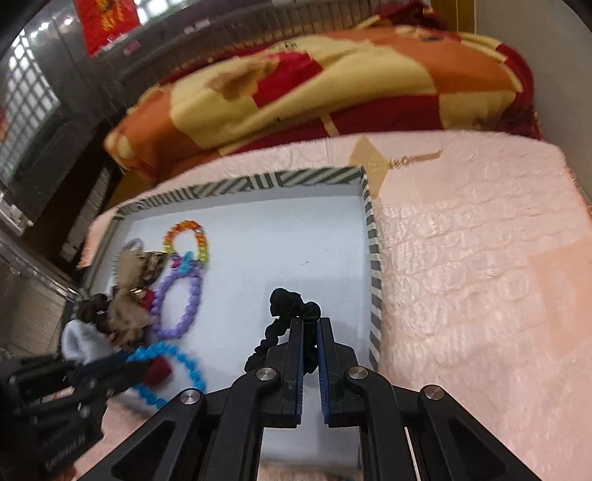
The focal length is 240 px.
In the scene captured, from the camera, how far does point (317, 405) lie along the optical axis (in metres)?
0.136

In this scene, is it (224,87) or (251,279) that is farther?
(224,87)

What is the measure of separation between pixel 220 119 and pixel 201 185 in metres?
0.084

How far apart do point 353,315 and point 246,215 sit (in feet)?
0.474

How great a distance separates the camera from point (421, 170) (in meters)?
0.224

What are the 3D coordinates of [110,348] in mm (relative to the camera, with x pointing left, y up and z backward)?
(200, -109, -186)

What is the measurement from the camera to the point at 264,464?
11.7cm

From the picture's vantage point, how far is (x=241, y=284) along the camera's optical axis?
20.3 centimetres

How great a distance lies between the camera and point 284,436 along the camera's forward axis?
0.128 meters

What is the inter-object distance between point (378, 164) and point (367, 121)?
0.061m

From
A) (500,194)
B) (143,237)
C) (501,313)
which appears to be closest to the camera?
(501,313)

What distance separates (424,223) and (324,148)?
129mm

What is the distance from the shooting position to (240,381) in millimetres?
68

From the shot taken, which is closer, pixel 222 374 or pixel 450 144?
pixel 222 374

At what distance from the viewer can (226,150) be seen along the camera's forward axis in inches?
11.08

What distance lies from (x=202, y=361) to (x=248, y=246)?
0.111 meters

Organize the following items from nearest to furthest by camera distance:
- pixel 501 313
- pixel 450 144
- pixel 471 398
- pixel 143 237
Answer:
pixel 471 398, pixel 501 313, pixel 450 144, pixel 143 237

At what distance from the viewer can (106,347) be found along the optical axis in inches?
7.07

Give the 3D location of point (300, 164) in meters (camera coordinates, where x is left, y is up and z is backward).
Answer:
(-0.005, 0.079, -0.246)

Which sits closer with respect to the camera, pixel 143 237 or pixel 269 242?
pixel 269 242

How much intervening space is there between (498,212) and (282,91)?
26.4cm

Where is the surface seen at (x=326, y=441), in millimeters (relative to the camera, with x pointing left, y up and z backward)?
(-19, -132, -120)

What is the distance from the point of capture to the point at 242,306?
0.627ft
